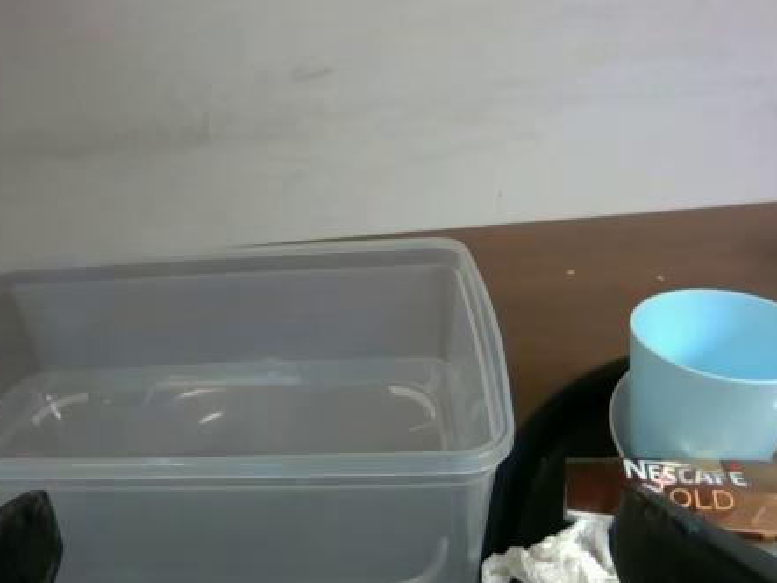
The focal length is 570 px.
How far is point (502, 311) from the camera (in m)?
0.466
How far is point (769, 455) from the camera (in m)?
0.257
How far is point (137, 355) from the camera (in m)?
0.400
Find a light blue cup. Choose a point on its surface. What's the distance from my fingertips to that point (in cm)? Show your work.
Where the fingertips would meet: pixel (333, 519), depth: about 9.5 cm
Light blue cup: pixel (730, 353), depth: about 28.2 cm
Forward = object depth - fingertip depth = 28.2 - 9.5 = 18.7 cm
Right of the fingertips: about 19.6 cm
Down from the fingertips: about -1.6 cm
Total distance = sqrt(forward^2 + right^2 + down^2) = sqrt(18.7^2 + 19.6^2 + (-1.6)^2) = 27.1 cm
